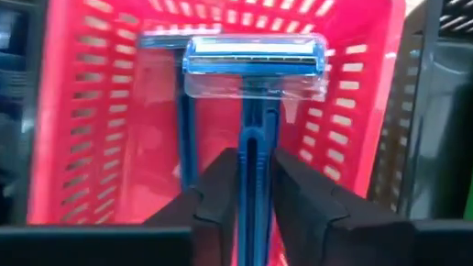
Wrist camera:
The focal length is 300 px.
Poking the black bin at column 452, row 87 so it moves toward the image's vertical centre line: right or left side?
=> right
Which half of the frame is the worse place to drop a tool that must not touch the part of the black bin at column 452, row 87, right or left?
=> right
